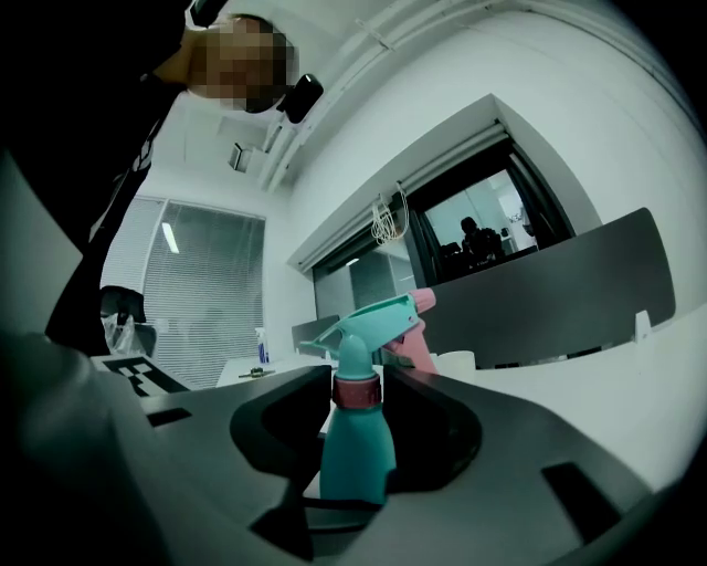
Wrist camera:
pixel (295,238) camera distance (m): 1.69
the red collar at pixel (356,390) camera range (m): 0.09
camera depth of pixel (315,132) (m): 1.50
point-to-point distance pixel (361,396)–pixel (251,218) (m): 2.17
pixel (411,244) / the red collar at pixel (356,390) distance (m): 0.97
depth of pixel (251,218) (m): 1.69
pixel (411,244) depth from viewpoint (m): 0.95
